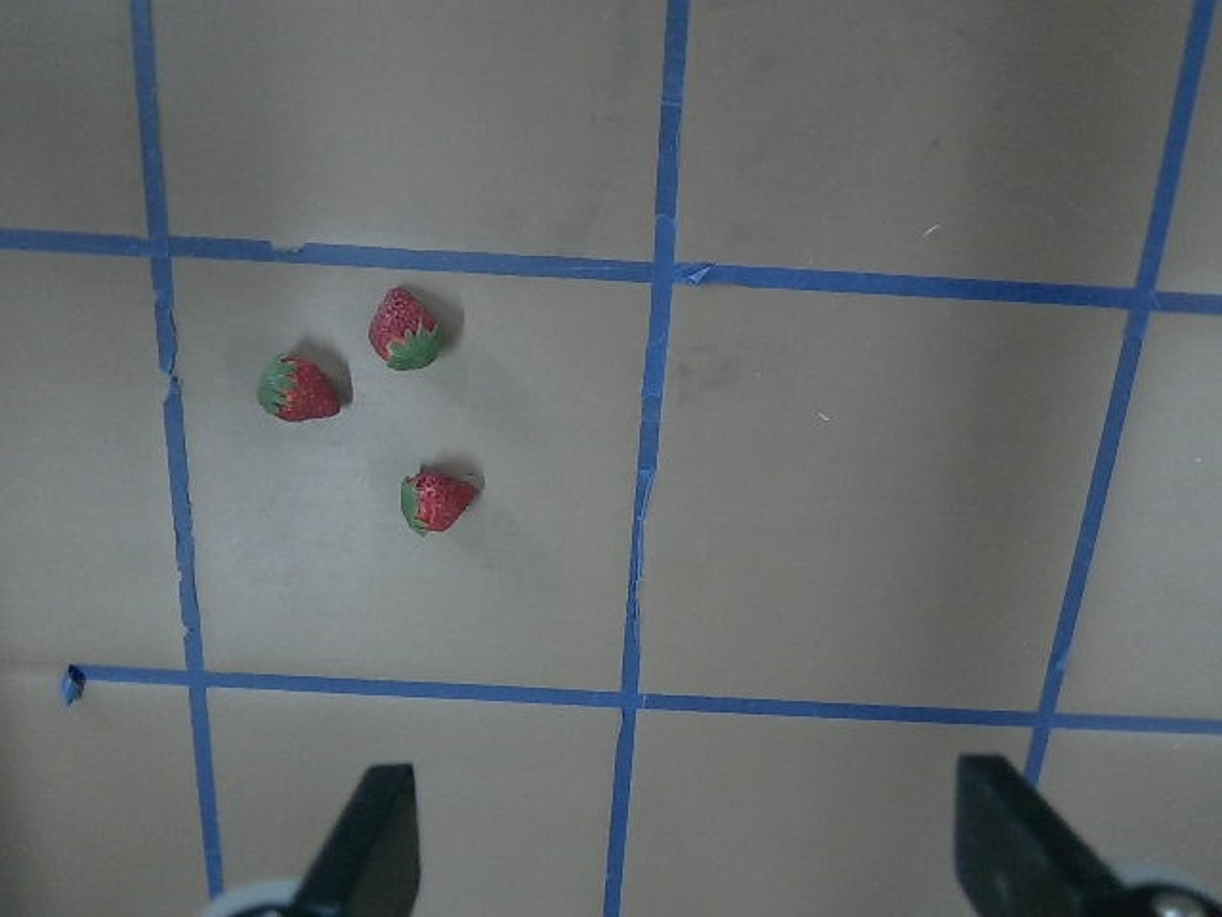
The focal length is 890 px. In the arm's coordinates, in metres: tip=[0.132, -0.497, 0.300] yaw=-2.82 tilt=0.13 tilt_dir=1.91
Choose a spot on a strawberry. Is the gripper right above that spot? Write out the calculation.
Strawberry: pixel (405, 335)
Spot straight below the gripper: (640, 437)
Error right in the image ≈ -0.109 m
Error up in the image ≈ 0.058 m
Image right, in the arm's axes = (cos(yaw), sin(yaw)) = (cos(-2.82), sin(-2.82)) = (-0.949, -0.316)
Image up, in the arm's axes = (-sin(yaw), cos(yaw)) = (0.316, -0.949)
Move = error right · image right + error up · image up = -0.109 · (-0.949, -0.316) + 0.058 · (0.316, -0.949) = (0.122, -0.021) m
Target = tip + move = (0.132, -0.497) + (0.122, -0.021) = (0.254, -0.518) m
Distance to move = √(0.122² + (-0.021)²) = 0.124 m
Lined up (within 0.02 m)? 0.124 ≥ 0.02, so no
